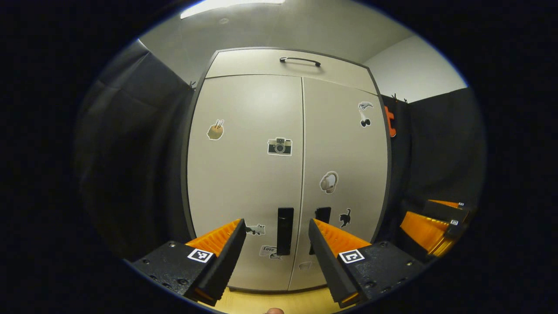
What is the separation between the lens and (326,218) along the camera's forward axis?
0.238 meters

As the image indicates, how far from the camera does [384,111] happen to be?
308 mm

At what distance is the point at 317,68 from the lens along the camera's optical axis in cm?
30.8

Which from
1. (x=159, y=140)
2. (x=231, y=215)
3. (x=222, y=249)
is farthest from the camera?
(x=159, y=140)

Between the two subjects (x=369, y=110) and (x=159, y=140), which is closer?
(x=369, y=110)

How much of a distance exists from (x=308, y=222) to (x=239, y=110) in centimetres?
31.3

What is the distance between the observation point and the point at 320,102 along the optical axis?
0.948 feet

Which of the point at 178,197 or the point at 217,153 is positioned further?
the point at 178,197

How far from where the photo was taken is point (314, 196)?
27.4 centimetres

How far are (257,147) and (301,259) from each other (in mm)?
335

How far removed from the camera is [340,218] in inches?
10.88

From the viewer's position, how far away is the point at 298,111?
284 millimetres

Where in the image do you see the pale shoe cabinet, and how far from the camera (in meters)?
[244, 174], 0.268 meters

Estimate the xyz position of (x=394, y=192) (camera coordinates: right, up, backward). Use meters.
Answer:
(0.612, -0.212, -0.528)

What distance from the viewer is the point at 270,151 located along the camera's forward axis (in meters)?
0.274

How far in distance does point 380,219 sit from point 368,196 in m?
0.119

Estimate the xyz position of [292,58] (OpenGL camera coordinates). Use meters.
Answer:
(0.038, 0.307, -0.293)

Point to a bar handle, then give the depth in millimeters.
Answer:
(301, 59), 291 millimeters

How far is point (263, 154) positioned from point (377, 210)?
0.350m
